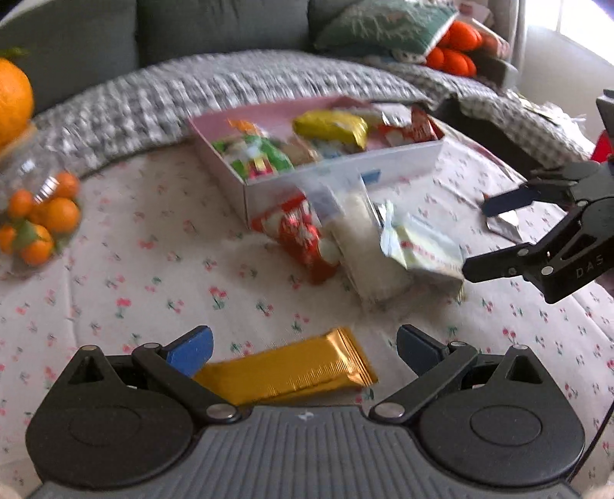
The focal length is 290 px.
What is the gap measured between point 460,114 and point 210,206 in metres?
0.717

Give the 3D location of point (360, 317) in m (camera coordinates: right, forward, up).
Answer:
(0.037, 0.183, -0.037)

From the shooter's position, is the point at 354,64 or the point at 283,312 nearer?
the point at 283,312

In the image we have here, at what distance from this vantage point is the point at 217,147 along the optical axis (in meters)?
0.259

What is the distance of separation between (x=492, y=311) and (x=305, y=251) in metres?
0.152

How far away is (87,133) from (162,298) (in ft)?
0.917

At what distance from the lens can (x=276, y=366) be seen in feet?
0.489

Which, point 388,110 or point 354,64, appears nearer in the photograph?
point 388,110

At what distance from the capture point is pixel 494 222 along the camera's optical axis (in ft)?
0.828

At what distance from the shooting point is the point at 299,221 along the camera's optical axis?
0.665 ft

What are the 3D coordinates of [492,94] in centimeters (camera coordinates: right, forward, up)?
(66.4, 71.7, 58.7)

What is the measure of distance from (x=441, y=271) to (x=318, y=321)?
3.55 inches

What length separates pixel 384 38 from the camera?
2.031 ft

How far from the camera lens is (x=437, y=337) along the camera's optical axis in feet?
0.560

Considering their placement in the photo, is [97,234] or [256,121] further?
[256,121]

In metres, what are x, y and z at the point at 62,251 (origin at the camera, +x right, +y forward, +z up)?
(-0.241, 0.209, 0.009)

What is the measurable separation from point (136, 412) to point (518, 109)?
88.0 centimetres

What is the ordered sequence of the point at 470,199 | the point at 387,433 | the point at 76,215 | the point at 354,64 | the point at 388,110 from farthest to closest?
the point at 354,64
the point at 388,110
the point at 470,199
the point at 76,215
the point at 387,433

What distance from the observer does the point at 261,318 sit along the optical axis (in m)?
0.181

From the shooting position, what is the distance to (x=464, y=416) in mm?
52

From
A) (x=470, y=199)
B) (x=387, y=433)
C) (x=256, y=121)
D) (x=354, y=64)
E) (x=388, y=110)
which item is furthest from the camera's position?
(x=354, y=64)

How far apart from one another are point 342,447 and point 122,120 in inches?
16.06

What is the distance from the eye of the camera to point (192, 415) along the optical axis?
5.9 centimetres
